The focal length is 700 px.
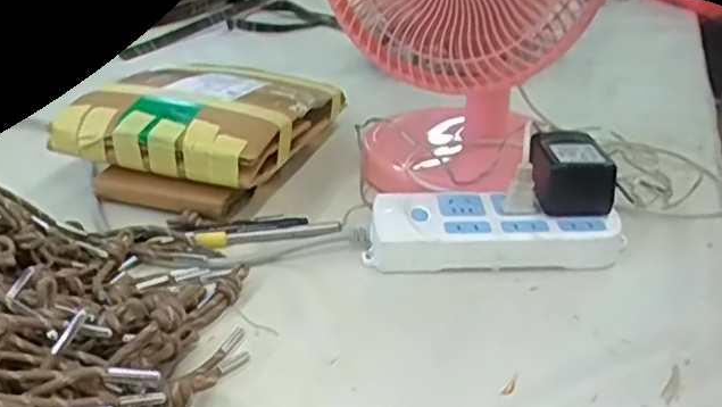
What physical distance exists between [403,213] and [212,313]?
162 mm

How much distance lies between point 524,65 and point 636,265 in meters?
0.17

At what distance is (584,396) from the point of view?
39.9 centimetres

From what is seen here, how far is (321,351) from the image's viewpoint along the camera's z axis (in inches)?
17.40

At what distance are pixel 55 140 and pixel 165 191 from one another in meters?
0.11

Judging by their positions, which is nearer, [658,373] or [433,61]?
[658,373]

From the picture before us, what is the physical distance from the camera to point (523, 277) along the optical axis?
1.664 feet

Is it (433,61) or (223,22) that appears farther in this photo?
(223,22)

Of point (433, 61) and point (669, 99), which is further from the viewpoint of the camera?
point (669, 99)

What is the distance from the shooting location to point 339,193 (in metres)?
0.62

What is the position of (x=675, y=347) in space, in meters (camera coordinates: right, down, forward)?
(0.195, 0.089, 0.435)

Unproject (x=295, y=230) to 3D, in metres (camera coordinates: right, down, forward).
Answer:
(-0.052, 0.021, 0.555)

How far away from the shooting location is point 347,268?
52.0 centimetres

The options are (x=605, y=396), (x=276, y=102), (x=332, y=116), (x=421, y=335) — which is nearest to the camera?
(x=605, y=396)

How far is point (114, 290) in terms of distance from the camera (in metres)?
0.44

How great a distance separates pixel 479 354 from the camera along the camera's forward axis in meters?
0.44

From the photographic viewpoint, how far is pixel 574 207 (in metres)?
0.53

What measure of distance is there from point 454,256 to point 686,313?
0.16 m

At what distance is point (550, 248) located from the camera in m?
0.51

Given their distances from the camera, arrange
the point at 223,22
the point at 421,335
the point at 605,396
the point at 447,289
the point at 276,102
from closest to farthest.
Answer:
the point at 605,396
the point at 421,335
the point at 447,289
the point at 276,102
the point at 223,22

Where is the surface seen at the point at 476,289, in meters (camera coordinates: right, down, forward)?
(0.082, 0.061, 0.497)

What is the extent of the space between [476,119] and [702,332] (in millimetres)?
304

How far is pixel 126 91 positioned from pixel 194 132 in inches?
3.91
